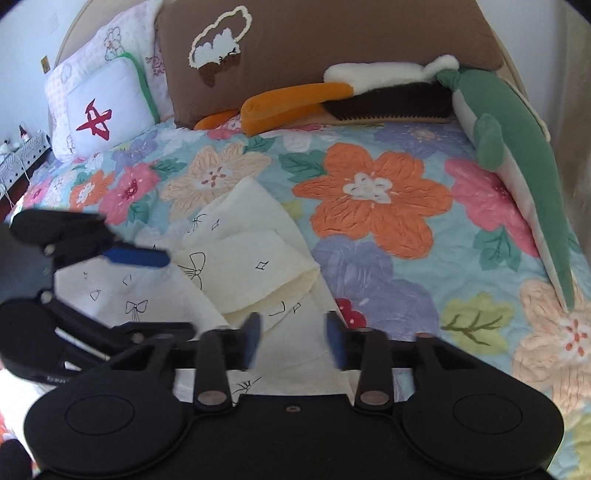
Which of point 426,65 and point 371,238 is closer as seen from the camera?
point 371,238

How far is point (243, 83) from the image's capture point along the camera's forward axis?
404 mm

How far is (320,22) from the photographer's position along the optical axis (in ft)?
0.99

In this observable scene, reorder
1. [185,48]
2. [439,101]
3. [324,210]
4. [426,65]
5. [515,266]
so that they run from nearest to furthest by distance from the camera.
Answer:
[515,266]
[324,210]
[426,65]
[439,101]
[185,48]

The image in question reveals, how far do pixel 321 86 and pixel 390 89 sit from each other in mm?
107

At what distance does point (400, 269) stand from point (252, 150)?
0.919 ft

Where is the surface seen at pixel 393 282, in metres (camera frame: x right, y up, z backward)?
(0.083, -0.021, -0.217)

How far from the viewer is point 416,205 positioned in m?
0.26

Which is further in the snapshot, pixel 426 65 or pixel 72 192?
pixel 72 192

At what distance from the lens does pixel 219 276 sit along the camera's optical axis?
219mm

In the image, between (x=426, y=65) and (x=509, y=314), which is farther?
(x=426, y=65)

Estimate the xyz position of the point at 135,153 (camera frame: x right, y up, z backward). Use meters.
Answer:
(-0.336, 0.220, -0.489)

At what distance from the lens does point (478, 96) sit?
249 mm

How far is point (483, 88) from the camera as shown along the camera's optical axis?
0.25m

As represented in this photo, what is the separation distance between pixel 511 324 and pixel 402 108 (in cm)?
34.6

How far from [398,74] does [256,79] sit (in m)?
0.23

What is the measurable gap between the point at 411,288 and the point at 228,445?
0.20 meters

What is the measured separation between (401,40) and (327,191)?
0.28 m

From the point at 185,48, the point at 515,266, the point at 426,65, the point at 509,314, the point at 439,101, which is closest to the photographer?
the point at 509,314

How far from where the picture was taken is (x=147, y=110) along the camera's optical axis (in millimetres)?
536

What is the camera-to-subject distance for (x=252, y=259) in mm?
215

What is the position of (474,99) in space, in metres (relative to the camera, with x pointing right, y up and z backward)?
(0.231, 0.202, -0.253)

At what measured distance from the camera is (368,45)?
0.31 metres
